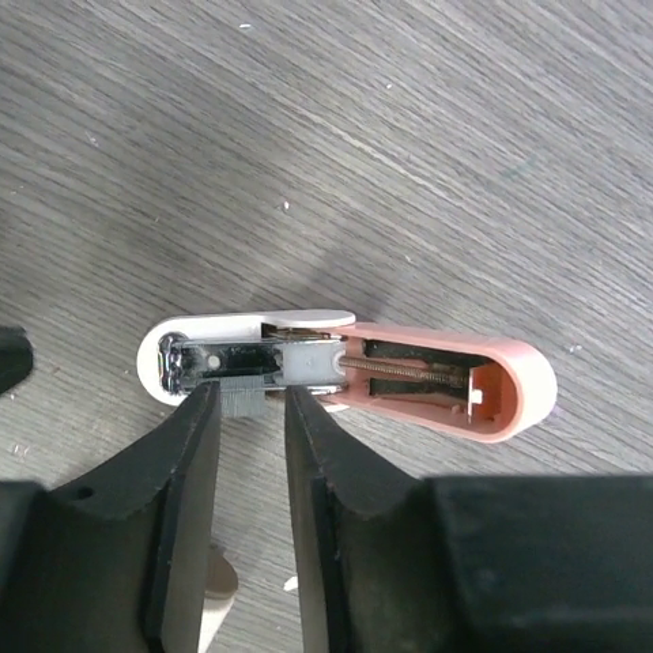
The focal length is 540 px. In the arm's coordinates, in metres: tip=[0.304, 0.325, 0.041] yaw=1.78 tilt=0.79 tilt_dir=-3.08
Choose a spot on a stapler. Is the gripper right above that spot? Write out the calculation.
Stapler: at (482, 388)
Spot straight below the gripper: (247, 390)
Gap right in the picture ≈ 0.048 m
Gap up in the picture ≈ 0.008 m
Picture right, in the arm's axes = (cos(yaw), sin(yaw)) = (cos(1.78), sin(1.78)) = (-0.208, 0.978)
Picture up, in the arm's axes = (-sin(yaw), cos(yaw)) = (-0.978, -0.208)
Move = gap right × picture right + gap up × picture up = 0.048 × (-0.208, 0.978) + 0.008 × (-0.978, -0.208) = (-0.018, 0.045) m
New position = tip + move = (0.304, 0.325) + (-0.018, 0.045) = (0.286, 0.370) m
Length of the move = √((-0.018)² + 0.045²) = 0.048 m
Lined up (within 0.02 m)? 0.048 ≥ 0.02, so no
